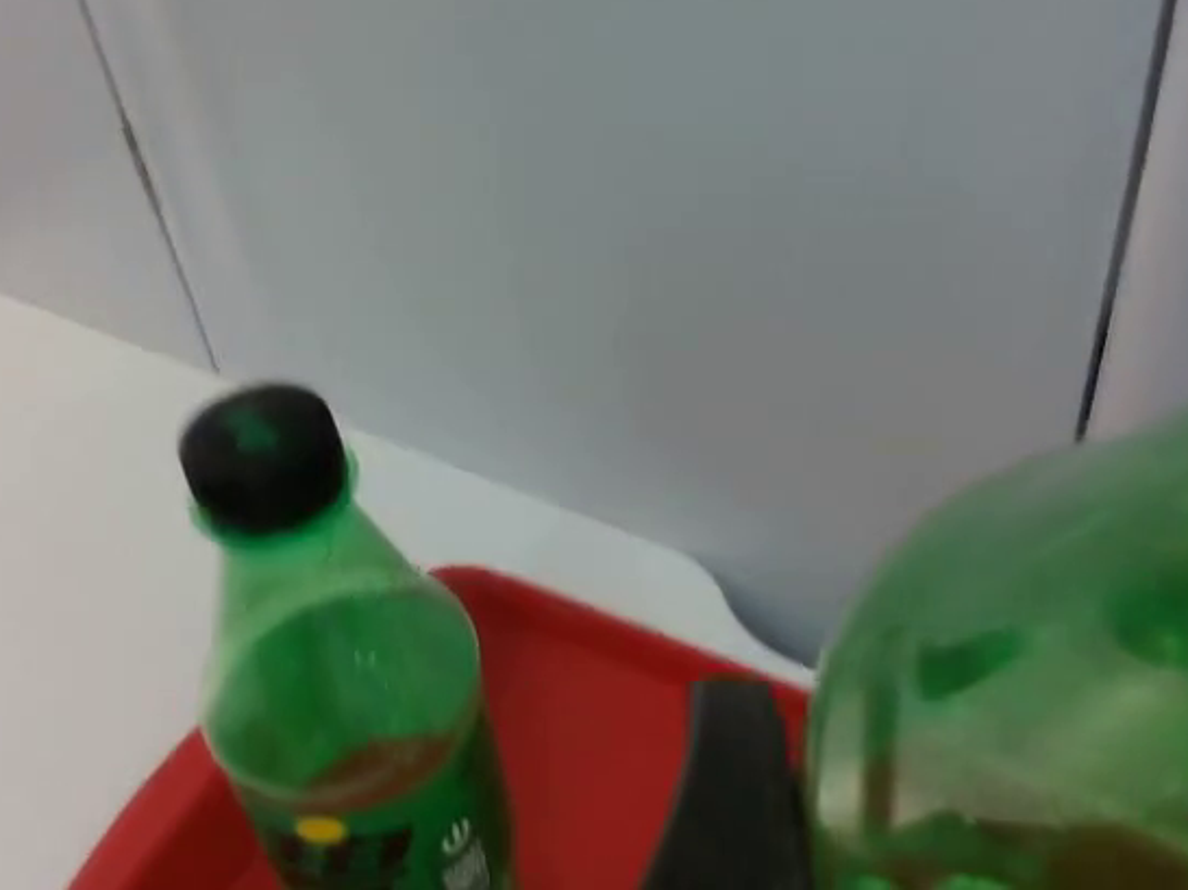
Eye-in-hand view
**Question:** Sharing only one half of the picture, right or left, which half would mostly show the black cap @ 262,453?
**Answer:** left

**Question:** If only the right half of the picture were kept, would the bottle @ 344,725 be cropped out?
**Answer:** yes

